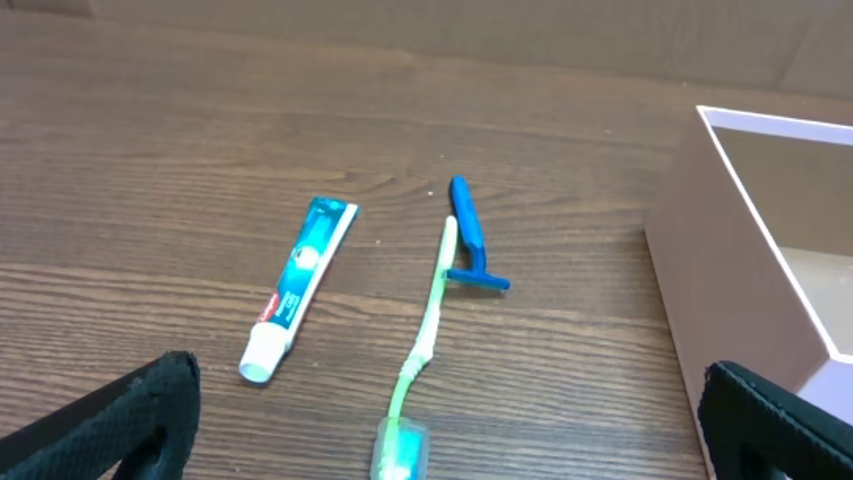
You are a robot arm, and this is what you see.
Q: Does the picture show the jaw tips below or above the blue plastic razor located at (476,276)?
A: Below
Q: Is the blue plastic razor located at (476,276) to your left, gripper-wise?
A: Nope
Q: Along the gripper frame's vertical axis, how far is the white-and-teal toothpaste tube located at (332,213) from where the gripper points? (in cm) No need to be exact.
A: Down: 9 cm
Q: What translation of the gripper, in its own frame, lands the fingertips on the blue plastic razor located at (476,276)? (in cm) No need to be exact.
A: Right: 1 cm, down: 11 cm, forward: 19 cm
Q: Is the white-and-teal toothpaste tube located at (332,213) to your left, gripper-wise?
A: Yep
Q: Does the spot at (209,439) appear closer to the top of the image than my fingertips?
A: Nope
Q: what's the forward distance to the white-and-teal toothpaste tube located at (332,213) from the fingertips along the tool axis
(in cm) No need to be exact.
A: 24 cm
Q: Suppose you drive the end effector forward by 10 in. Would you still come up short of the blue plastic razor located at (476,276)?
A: Nope
